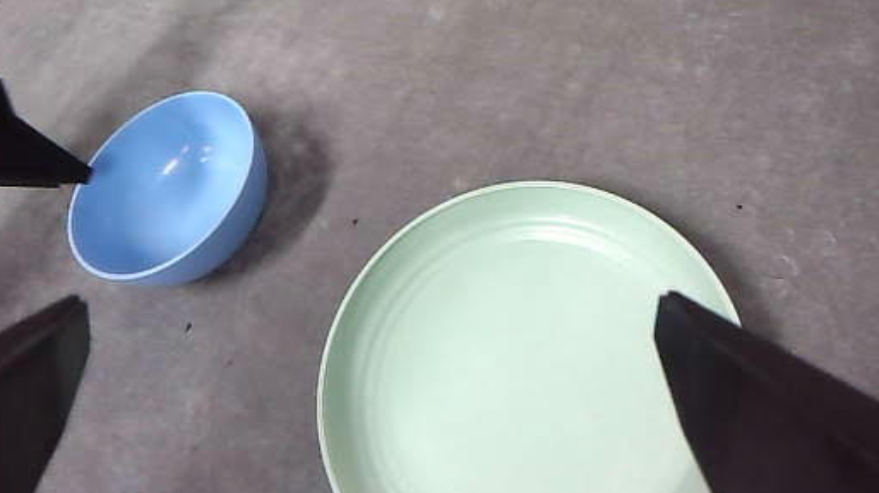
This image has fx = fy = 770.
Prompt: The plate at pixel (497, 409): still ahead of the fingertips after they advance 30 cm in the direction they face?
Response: no

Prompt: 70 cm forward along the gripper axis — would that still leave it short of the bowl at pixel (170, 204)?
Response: no

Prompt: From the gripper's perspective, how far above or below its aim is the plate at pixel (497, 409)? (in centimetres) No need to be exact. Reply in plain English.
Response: Measured in the wrist cam image, the plate at pixel (497, 409)'s vertical distance from the end effector's aim line is 18 cm down.

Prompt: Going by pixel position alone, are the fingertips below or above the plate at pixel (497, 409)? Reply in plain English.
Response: In the camera image, the fingertips are above the plate at pixel (497, 409).

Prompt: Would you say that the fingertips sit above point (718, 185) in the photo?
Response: No.

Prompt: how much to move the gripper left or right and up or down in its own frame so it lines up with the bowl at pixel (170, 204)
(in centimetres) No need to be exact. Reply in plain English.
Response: To center the bowl at pixel (170, 204) on the tool axis, the gripper moves 14 cm left and 16 cm down.

